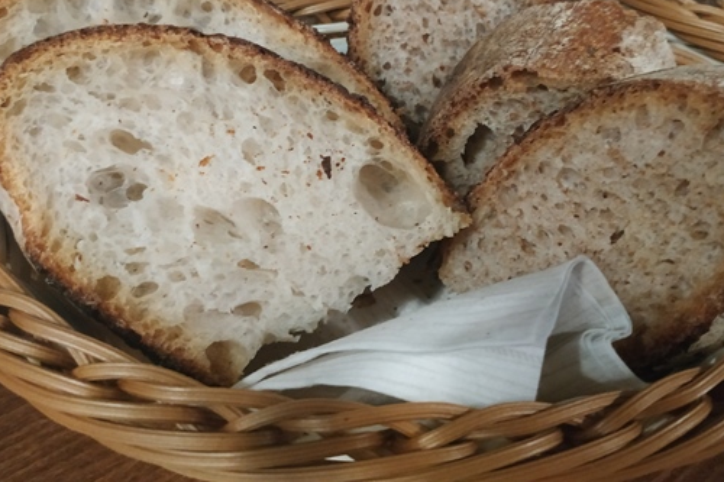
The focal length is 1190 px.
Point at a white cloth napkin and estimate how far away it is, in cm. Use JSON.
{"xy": [477, 345], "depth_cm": 29.0}
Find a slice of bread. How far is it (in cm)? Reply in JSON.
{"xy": [197, 185], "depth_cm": 31.6}
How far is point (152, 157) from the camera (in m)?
0.32
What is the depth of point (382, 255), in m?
0.33
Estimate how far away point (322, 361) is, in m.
0.30
